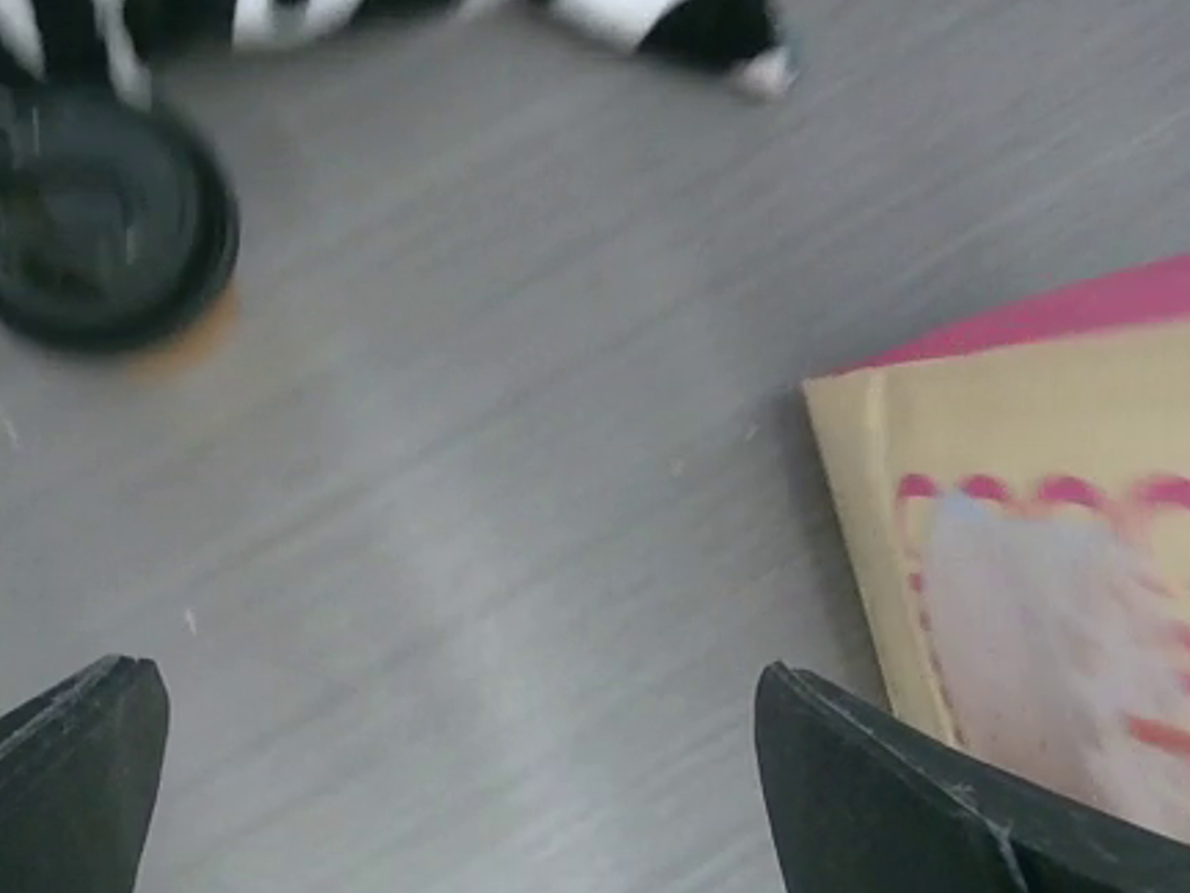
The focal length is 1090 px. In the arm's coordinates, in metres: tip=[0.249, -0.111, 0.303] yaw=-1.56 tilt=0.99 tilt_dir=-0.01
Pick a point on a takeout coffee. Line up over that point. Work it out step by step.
Takeout coffee: at (95, 216)
Where the gripper would land: (441, 676)
Error right in the picture ≈ -0.108 m
Error up in the picture ≈ 0.138 m
Picture right, in the arm's axes = (cos(yaw), sin(yaw)) = (cos(-1.56), sin(-1.56)) = (0.011, -1.000)
Picture up, in the arm's axes = (-sin(yaw), cos(yaw)) = (1.000, 0.011)
Move = error right × picture right + error up × picture up = -0.108 × (0.011, -1.000) + 0.138 × (1.000, 0.011) = (0.137, 0.110) m
New position = tip + move = (0.249, -0.111) + (0.137, 0.110) = (0.386, -0.001) m
Distance to move = √(0.137² + 0.110²) = 0.176 m
Lined up to begin with (within 0.02 m)? 0.176 ≥ 0.02, so no
